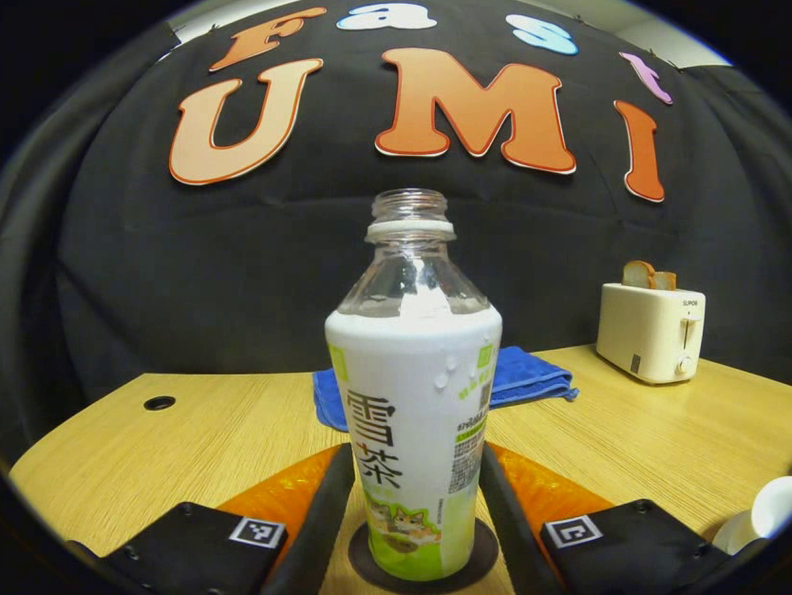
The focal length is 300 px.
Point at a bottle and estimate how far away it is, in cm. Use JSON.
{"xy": [415, 321], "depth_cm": 5.2}
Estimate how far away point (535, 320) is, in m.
0.290
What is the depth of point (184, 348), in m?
0.251
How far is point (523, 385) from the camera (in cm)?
20.1
